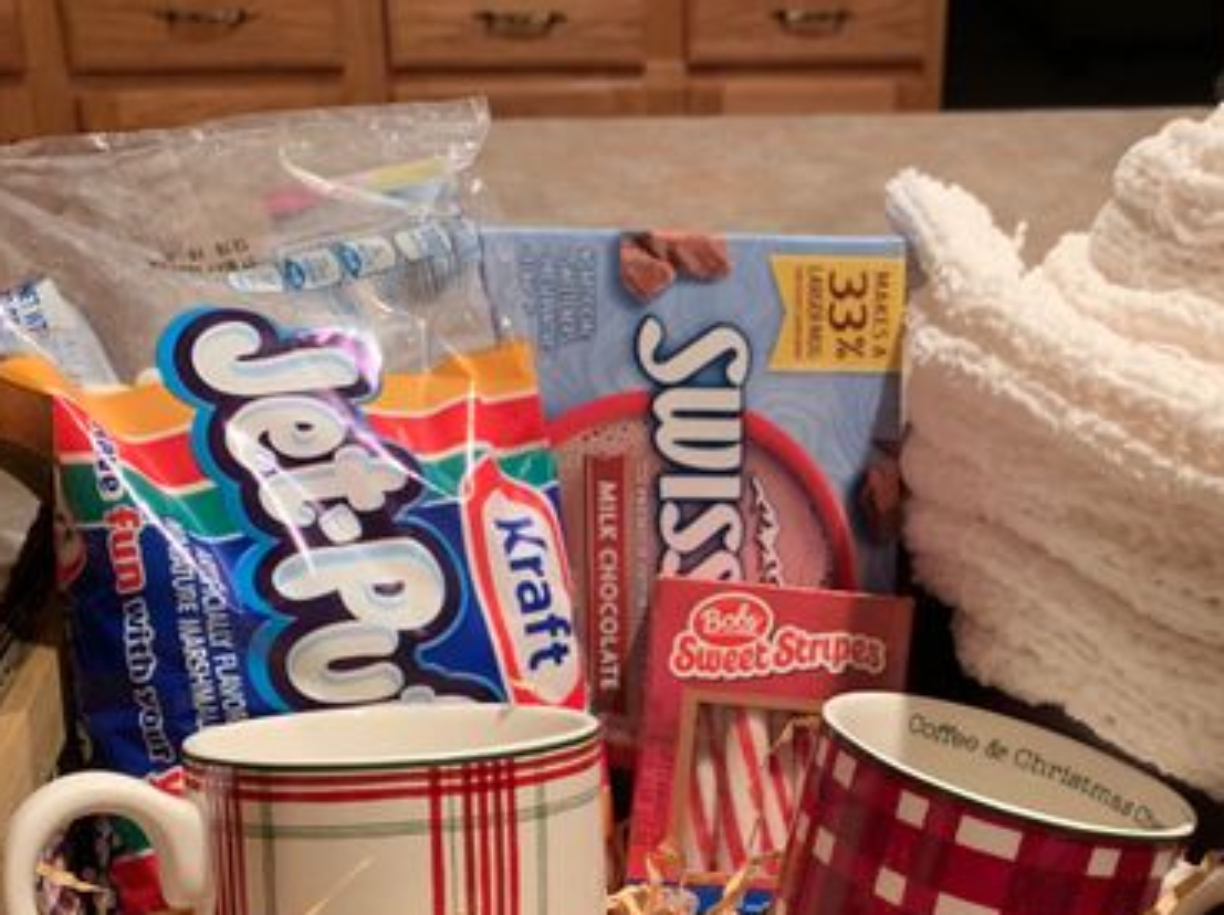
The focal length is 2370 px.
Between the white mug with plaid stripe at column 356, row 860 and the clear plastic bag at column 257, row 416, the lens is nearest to the white mug with plaid stripe.
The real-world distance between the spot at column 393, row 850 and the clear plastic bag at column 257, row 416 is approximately 17.3 centimeters.
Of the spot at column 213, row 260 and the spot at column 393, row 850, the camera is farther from the spot at column 213, row 260.
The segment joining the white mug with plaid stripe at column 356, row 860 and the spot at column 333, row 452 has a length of 16.6 centimeters.
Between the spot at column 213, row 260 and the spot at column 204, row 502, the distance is 9.7 centimeters.
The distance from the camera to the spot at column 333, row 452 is 64.2 centimeters.
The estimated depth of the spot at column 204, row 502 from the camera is 62.5 centimeters.
